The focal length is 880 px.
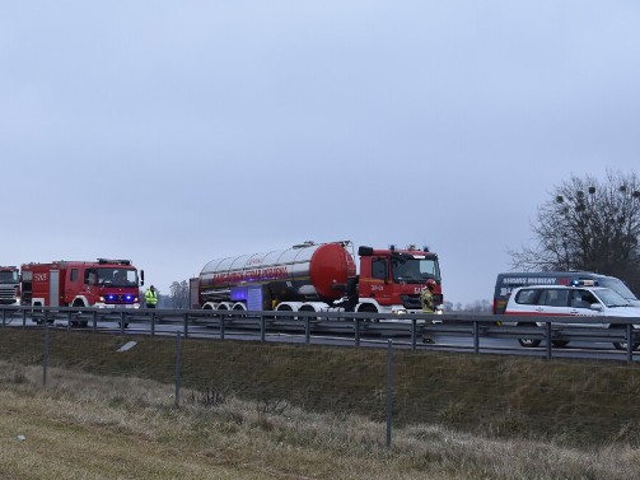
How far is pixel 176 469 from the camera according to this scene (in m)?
10.4

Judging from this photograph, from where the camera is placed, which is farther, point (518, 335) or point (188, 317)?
point (188, 317)

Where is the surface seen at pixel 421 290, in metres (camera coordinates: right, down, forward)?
(3.32, 1.66, 28.74)

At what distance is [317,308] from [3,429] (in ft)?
56.7

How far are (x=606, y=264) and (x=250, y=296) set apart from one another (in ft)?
81.1

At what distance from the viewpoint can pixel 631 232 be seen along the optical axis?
50068 mm

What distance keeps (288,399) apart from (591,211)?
37029 millimetres

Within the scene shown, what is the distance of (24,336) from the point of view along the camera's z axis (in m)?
30.5

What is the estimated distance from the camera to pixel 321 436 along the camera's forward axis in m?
12.7

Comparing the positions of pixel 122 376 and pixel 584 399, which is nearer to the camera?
pixel 584 399

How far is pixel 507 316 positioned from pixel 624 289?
702cm

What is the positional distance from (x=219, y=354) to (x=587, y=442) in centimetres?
1223

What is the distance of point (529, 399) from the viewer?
1556cm

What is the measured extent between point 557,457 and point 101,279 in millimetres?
31830

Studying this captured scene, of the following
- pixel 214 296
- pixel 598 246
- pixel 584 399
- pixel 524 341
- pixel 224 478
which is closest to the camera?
pixel 224 478

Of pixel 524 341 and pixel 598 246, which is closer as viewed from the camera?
pixel 524 341

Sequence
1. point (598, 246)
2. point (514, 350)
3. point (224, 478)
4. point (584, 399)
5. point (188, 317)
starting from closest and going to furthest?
point (224, 478) → point (584, 399) → point (514, 350) → point (188, 317) → point (598, 246)

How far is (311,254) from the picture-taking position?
30776 millimetres

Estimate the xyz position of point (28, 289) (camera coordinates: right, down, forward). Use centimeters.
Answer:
(-1467, 250, 4439)

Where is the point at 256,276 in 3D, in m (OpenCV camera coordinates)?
(-2.38, 1.39, 33.08)

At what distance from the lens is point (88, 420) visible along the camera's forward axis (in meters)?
14.2

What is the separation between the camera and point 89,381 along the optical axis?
20540 mm

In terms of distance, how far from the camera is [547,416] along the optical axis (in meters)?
13.1
